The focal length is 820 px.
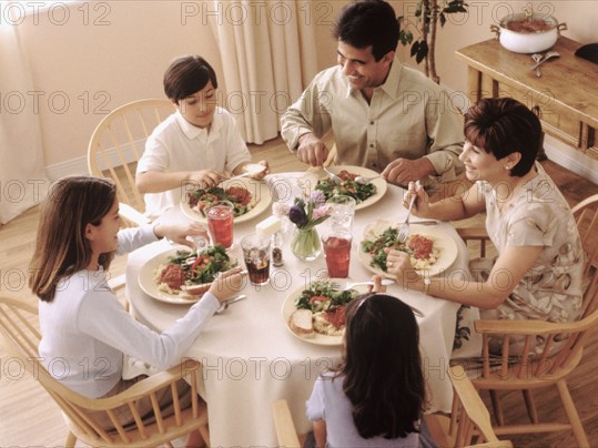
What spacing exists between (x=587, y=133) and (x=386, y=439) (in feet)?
5.89

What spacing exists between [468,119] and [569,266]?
534mm

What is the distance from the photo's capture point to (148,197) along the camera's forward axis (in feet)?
10.5

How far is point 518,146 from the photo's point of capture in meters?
2.33

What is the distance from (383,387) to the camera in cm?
182

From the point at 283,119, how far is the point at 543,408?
147cm

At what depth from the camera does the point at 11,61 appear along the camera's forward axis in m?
4.05

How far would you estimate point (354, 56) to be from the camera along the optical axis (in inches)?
113

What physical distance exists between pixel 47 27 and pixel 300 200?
2262 mm

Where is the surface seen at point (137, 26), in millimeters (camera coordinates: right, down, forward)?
(-866, -1058, 4365)

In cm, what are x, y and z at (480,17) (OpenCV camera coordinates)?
(97, -110, 436)

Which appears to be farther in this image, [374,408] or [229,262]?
[229,262]

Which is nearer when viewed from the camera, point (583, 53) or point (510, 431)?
point (510, 431)

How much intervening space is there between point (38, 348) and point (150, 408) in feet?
1.21

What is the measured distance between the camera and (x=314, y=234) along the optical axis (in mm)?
2432

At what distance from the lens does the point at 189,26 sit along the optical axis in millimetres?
4501

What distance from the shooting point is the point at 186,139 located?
3.07m

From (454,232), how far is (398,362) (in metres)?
0.87

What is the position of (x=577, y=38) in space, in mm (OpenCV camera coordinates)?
(1277, -852, 3769)

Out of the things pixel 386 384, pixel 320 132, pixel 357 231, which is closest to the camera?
pixel 386 384

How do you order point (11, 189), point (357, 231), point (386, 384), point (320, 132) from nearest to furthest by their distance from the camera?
point (386, 384)
point (357, 231)
point (320, 132)
point (11, 189)

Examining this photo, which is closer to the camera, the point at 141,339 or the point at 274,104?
the point at 141,339

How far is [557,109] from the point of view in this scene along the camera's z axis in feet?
10.6
